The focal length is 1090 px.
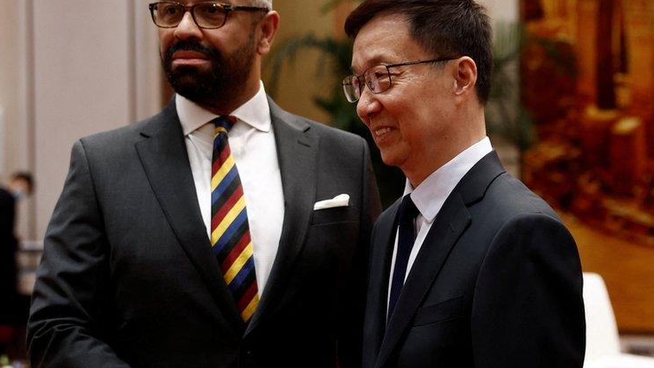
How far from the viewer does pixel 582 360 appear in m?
1.50

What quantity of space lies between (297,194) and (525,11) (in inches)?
253

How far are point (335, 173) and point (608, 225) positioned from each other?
6.27 meters

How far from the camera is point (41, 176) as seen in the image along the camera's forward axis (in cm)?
1081

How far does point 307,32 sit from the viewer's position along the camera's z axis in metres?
9.37

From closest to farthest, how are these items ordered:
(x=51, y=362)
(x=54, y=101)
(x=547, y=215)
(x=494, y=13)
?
(x=547, y=215) < (x=51, y=362) < (x=494, y=13) < (x=54, y=101)

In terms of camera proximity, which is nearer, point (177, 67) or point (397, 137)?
point (397, 137)

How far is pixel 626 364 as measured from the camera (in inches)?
216

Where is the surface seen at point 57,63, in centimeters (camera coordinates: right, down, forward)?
(-266, -119, 1070)

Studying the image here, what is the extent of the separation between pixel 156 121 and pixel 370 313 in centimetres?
72

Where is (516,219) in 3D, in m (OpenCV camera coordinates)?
(0.25, 0.05, 1.47)

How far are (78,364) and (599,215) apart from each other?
6714 millimetres

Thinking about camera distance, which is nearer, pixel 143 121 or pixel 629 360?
pixel 143 121

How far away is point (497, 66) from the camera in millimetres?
7661

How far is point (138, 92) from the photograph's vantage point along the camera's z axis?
1060cm

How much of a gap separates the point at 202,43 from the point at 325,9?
6362mm

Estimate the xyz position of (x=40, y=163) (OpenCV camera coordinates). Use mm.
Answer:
(-2858, -203, 10818)

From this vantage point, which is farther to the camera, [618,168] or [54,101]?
[54,101]

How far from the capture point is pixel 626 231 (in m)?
8.12

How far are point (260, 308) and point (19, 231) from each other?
922 centimetres

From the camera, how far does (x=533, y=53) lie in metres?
8.20

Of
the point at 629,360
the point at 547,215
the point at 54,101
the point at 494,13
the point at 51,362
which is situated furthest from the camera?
the point at 54,101

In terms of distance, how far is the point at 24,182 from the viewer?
382 inches
